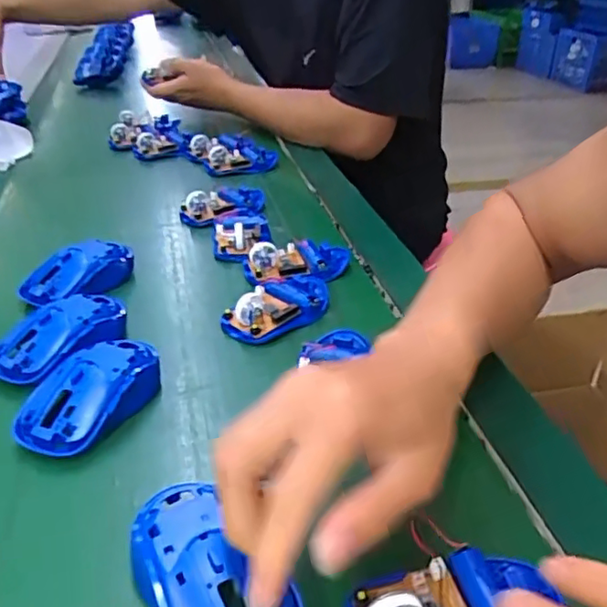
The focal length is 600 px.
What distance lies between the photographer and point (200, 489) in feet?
1.054

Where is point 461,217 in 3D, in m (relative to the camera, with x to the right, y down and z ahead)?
(0.613, -0.336, 2.347)

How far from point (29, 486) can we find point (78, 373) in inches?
2.87

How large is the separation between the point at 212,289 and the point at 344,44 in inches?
16.12

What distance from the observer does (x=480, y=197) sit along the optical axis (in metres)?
2.396

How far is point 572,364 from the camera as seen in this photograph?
1.123 meters

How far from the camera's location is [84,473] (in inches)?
13.79

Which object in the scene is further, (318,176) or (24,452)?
(318,176)

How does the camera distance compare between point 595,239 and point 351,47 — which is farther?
point 351,47

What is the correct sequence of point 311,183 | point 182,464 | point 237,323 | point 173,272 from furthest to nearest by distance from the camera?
point 311,183, point 173,272, point 237,323, point 182,464

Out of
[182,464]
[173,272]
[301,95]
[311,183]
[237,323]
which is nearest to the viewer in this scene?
[182,464]

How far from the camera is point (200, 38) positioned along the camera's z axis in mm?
1700

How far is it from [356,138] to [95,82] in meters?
0.590

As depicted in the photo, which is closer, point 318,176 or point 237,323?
point 237,323

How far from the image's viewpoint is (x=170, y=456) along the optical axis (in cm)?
36.3

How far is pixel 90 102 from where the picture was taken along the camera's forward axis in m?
1.071

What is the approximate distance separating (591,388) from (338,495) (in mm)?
990

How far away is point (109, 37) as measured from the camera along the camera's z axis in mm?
1335

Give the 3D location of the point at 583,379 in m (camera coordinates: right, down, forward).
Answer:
(0.517, 0.141, 1.114)

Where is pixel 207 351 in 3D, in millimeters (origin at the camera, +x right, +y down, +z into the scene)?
(-72, 36, 453)

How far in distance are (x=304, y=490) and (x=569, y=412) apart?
0.980 metres

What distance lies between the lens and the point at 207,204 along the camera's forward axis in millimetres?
644

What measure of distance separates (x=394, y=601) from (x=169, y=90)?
84.0 centimetres
